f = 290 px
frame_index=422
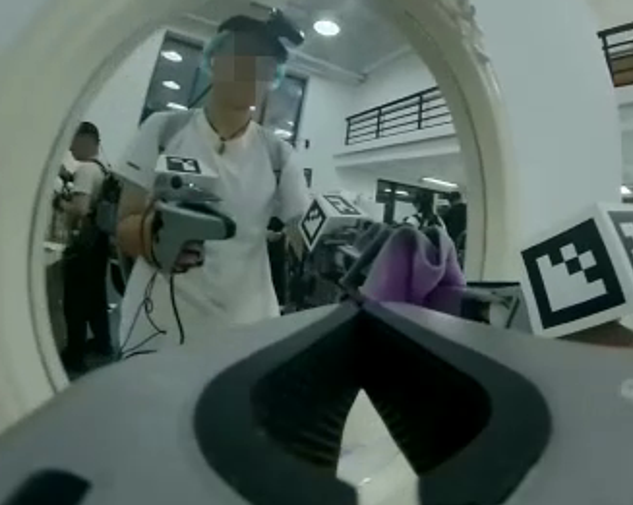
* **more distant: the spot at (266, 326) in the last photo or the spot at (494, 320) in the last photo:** The spot at (494, 320) in the last photo.
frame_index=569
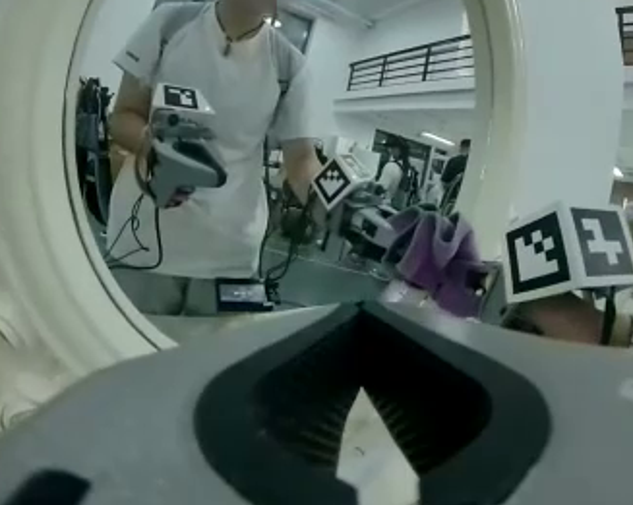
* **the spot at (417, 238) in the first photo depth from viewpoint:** 27.3 cm.
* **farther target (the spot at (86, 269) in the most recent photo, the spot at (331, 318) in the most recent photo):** The spot at (86, 269) in the most recent photo.
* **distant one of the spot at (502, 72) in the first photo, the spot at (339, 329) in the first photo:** The spot at (502, 72) in the first photo.
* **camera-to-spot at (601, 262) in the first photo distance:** 11.8 cm.
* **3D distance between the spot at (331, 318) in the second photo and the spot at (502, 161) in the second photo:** 38.0 cm.
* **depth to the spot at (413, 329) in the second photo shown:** 9.3 cm.
